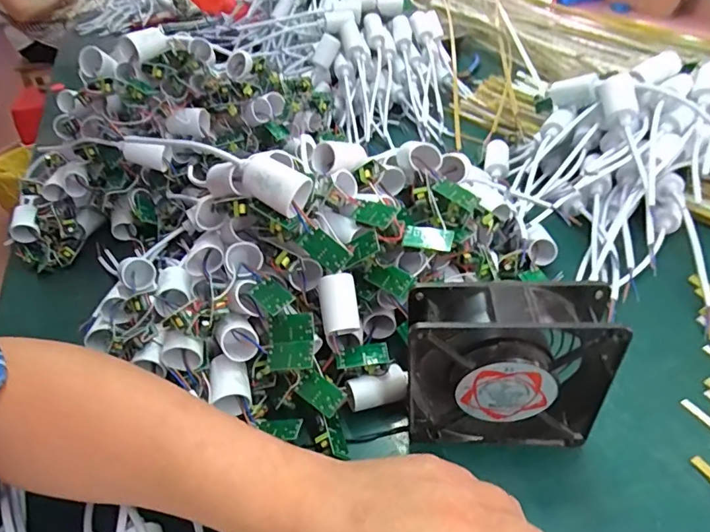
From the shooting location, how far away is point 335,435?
1.113ft

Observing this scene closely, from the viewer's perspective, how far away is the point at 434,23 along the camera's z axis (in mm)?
837

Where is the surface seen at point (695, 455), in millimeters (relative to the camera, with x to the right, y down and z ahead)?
(226, 127, 327)

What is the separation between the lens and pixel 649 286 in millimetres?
455

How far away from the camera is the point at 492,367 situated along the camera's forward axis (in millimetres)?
290

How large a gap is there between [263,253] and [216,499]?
0.186 meters

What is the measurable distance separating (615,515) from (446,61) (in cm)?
74.6

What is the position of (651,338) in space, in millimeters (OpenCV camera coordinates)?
(243, 60, 408)

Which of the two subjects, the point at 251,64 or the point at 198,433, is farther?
the point at 251,64

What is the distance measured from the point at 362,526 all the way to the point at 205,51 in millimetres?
519

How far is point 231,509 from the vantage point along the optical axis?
24.2 centimetres

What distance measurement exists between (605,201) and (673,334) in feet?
0.543

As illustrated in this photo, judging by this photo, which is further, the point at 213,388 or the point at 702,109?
the point at 702,109

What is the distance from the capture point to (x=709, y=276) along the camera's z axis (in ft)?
1.444

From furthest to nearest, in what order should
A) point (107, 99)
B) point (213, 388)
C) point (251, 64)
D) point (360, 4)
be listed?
point (360, 4)
point (251, 64)
point (107, 99)
point (213, 388)

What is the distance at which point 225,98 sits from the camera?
0.575 m

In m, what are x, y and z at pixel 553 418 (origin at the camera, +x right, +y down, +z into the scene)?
(0.133, 0.103, 0.328)

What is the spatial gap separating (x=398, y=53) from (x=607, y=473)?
662 mm

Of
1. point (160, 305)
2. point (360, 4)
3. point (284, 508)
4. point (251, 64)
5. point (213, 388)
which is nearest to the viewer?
point (284, 508)

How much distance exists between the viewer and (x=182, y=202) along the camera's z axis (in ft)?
1.771

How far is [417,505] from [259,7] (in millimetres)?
860

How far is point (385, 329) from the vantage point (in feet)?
1.379

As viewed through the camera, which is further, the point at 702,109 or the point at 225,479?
the point at 702,109
